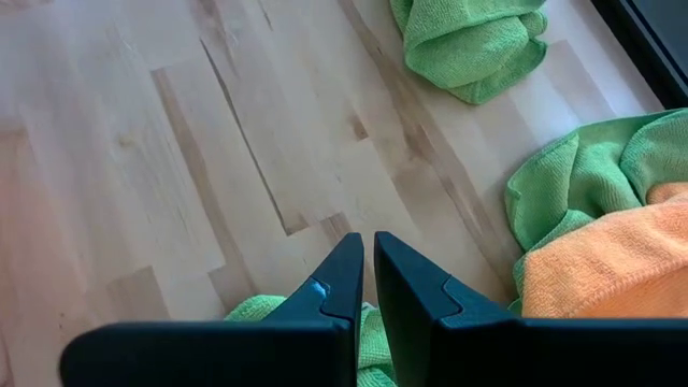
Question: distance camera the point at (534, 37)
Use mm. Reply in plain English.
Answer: It's about 319 mm away.

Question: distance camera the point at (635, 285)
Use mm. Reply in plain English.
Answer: It's about 195 mm away.

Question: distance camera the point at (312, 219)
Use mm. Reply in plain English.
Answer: It's about 248 mm away.

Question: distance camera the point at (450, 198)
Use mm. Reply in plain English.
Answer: It's about 267 mm away.

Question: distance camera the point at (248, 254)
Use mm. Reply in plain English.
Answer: It's about 236 mm away.

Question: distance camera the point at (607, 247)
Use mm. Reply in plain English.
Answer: It's about 213 mm away.

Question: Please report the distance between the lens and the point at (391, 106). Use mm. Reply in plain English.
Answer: 279 mm or so.

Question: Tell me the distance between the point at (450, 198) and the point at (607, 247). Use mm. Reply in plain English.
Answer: approx 102 mm

